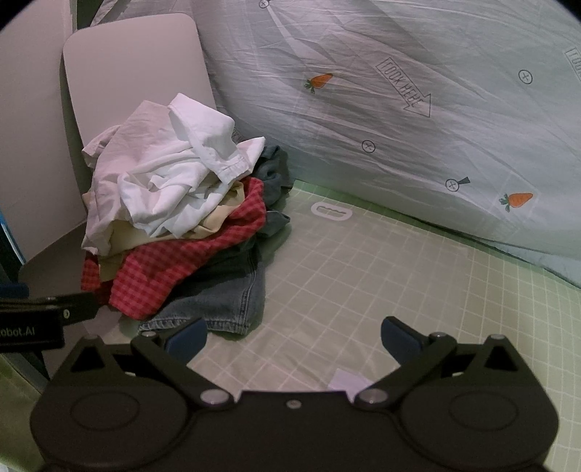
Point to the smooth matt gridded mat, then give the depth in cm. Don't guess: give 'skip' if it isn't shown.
(381, 276), 43.7 centimeters
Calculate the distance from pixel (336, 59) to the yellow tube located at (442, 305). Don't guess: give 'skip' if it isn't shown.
skip
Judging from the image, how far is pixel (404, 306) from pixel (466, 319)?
10.6 centimeters
